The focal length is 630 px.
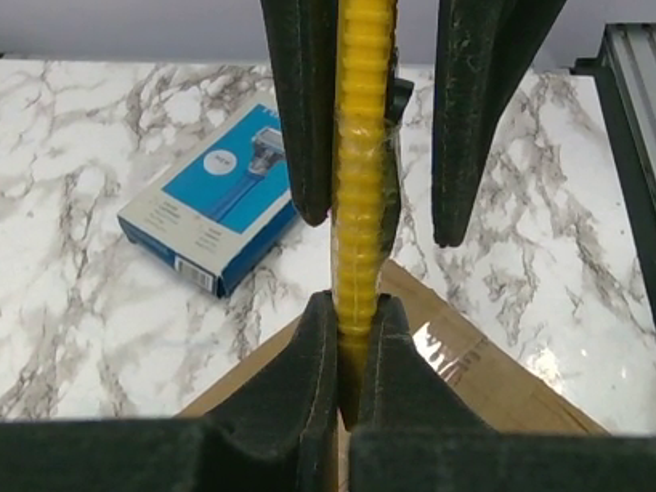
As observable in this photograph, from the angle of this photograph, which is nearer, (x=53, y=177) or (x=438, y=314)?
(x=438, y=314)

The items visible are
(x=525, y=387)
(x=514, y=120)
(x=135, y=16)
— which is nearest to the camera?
(x=525, y=387)

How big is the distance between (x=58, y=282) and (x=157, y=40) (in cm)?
34.9

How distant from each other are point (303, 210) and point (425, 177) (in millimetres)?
475

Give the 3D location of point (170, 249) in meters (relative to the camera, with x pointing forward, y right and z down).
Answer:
(0.514, -0.124, 0.002)

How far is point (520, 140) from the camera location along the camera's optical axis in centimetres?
60.4

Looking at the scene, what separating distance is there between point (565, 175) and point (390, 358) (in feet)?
1.717

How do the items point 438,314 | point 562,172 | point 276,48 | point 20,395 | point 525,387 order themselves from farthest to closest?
point 562,172, point 20,395, point 438,314, point 525,387, point 276,48

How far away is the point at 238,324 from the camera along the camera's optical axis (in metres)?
0.502

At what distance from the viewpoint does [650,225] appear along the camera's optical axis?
53.5 cm

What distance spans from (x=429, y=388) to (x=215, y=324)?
42.8cm

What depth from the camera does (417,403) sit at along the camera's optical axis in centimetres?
8.4

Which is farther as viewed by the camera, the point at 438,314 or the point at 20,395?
the point at 20,395

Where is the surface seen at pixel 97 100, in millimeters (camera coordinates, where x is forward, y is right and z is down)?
(680, -241, -154)

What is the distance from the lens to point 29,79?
2.320ft

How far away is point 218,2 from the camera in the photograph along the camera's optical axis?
70.7cm

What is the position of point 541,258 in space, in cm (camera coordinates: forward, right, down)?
(51.8, 18.1, 1.1)

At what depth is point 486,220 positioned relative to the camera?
1.794ft

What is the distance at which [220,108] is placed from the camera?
25.95 inches

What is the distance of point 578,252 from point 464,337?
0.285 meters

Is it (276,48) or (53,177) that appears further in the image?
(53,177)

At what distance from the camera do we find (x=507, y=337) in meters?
0.476
